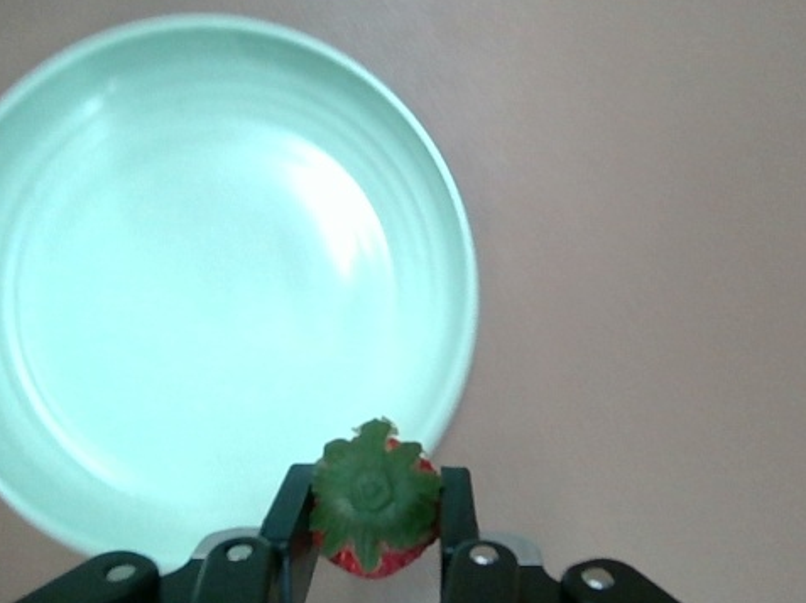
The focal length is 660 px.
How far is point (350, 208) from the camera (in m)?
0.26
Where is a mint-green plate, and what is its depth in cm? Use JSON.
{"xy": [198, 266], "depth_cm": 25.3}
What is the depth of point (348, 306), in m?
0.25
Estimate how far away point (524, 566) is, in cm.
12.3
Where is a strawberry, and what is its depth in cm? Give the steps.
Position in the image: (374, 516)
Opposite edges: (336, 440), (410, 563)
Size in pixels = sqrt((410 - 336)**2 + (563 - 440)**2) = 144 px
Physical size ~ 3.0 cm
Depth = focal length * physical size / size in pixels = 660 * 3.0 / 144 = 13.8 cm
